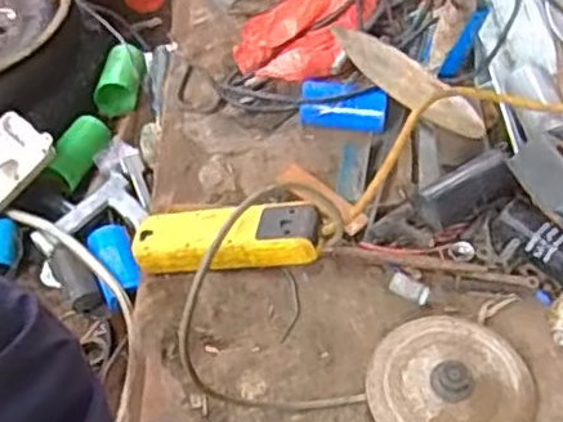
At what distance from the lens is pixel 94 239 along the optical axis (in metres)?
0.955

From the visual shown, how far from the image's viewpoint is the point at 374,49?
92.9 cm

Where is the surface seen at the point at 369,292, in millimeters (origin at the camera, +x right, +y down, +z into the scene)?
(86, 81, 766)

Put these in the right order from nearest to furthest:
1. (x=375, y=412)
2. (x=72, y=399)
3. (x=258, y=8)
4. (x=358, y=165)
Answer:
(x=72, y=399), (x=375, y=412), (x=358, y=165), (x=258, y=8)

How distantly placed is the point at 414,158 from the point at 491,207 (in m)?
0.116

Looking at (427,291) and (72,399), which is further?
(427,291)

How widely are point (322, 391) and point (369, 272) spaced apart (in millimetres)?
139

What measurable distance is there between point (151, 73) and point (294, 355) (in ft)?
2.001

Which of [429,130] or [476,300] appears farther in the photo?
[429,130]

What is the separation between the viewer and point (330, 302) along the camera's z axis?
0.761 metres

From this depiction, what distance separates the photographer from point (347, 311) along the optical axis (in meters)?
0.756

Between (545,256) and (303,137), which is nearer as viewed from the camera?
(545,256)

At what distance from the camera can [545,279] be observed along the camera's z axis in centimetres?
77.0

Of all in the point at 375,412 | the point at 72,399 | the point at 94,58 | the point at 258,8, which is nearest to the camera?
the point at 72,399

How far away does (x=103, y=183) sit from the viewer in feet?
3.468

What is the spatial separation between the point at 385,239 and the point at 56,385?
1.837 ft

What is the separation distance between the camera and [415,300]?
0.758m

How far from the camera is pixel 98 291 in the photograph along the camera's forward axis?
0.947 meters

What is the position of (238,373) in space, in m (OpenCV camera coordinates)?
(-0.039, 0.149, 0.713)

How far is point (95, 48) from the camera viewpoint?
1.206 m

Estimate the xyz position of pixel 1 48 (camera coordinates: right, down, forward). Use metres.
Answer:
(-0.393, -0.229, 1.130)

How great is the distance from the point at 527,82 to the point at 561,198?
0.198m

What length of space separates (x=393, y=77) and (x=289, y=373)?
396mm
